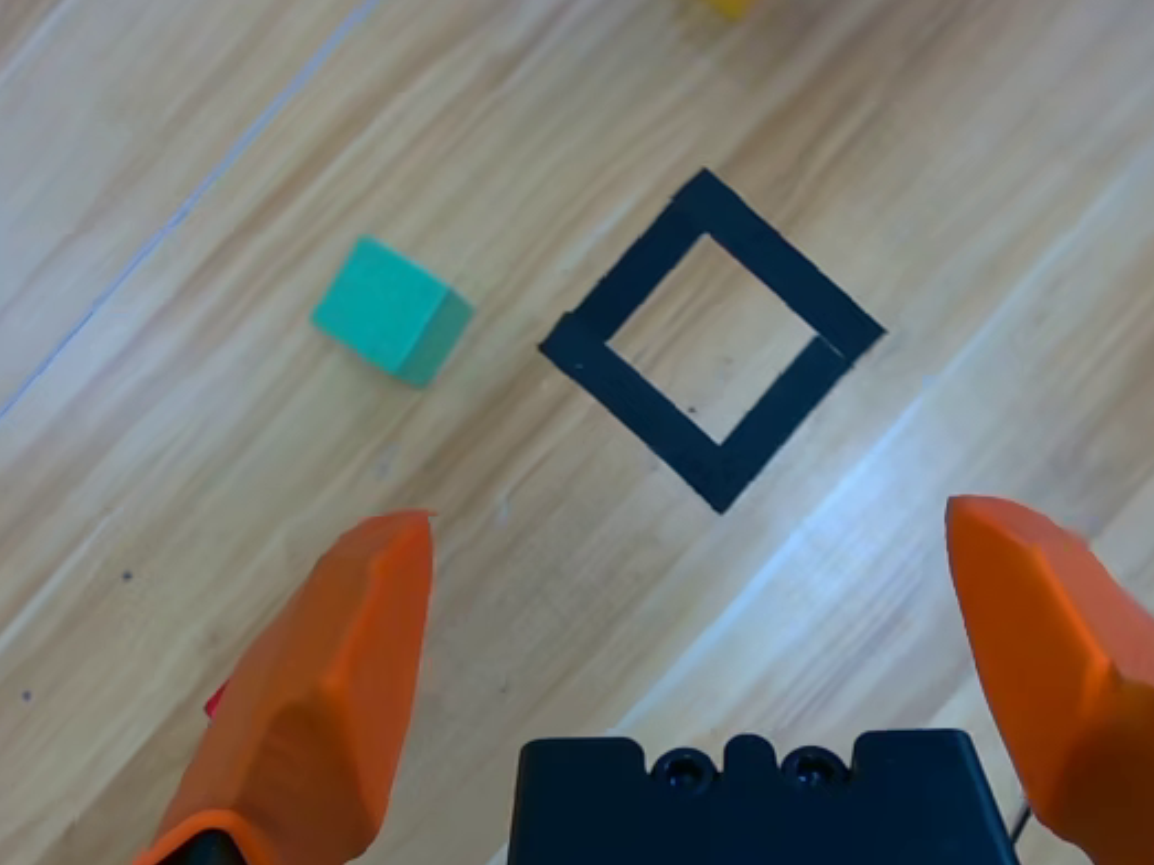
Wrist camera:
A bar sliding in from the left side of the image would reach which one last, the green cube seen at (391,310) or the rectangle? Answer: the rectangle
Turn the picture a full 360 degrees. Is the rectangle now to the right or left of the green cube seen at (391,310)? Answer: right
